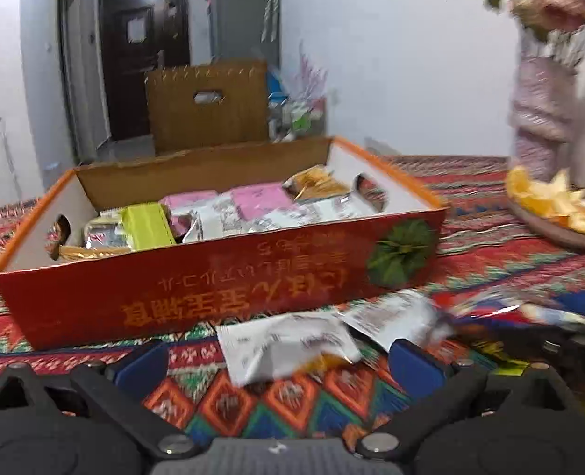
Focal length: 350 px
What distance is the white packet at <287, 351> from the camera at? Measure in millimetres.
about 192 millimetres

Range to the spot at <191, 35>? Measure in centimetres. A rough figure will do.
about 379 centimetres

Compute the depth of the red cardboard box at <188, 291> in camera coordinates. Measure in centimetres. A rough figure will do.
about 21 centimetres

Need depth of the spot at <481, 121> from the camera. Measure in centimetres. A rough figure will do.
about 82 centimetres

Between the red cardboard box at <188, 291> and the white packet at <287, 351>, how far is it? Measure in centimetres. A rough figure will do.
about 7 centimetres

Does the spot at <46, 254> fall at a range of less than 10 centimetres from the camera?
no

